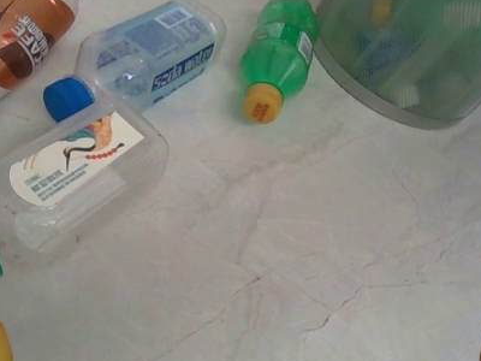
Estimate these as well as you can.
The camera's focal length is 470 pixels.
Which object is smaller, the green bottle located at (275,63) or the yellow cap located at (262,105), in terms of real physical size? the yellow cap
In the picture, would the brown-labelled bottle located at (0,39) be moved right or left to get to the yellow cap located at (262,105)? right
If the yellow cap located at (262,105) had to go to where the green bottle located at (275,63) is, what would the move be in the camera's left/right, up/down and forward/back directions? right 1.2 cm; up 3.7 cm; forward 1.6 cm
vertically in the picture, does the yellow cap located at (262,105) go down or up to reach the brown-labelled bottle located at (0,39)? up
With the blue-labelled bottle located at (140,60) as the goal, is the required motion of the yellow cap located at (262,105) to the left or to the right in the image? left
